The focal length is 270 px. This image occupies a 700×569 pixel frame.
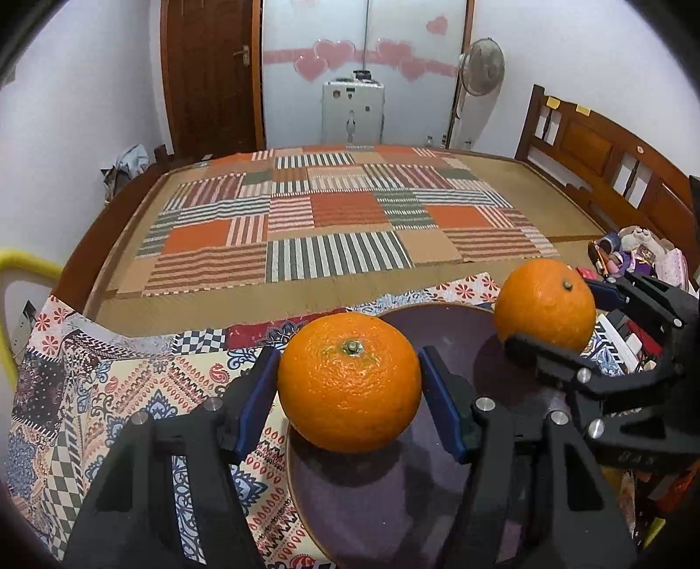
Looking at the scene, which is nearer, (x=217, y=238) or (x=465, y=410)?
(x=465, y=410)

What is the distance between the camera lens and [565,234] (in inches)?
28.00

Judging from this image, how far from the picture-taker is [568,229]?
74.5cm

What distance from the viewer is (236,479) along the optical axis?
11.7 cm

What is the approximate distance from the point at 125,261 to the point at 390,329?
0.711m

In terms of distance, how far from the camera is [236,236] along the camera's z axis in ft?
1.889

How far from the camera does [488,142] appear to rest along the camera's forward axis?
1.528 m

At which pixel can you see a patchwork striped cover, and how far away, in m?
(332, 218), 0.635 m

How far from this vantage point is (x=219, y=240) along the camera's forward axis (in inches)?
22.10

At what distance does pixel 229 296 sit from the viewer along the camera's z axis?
45.1cm

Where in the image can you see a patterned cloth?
(110, 386)

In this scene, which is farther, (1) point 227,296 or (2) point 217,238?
(2) point 217,238

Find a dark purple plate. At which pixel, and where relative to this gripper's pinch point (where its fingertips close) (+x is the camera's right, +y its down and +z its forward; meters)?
(451, 333), offset (0.071, 0.001, 0.047)

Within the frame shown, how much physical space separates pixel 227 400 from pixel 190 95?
8.657ft

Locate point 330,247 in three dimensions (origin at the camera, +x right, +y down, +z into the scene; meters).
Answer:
(-0.042, -0.073, 0.557)

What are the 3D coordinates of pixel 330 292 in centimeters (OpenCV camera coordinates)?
(-3.5, 1.8, 47.0)

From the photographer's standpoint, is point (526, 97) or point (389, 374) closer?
point (389, 374)

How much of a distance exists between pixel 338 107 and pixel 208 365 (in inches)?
60.77

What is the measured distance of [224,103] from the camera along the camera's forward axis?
5.794ft

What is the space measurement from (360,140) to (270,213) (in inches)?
42.72
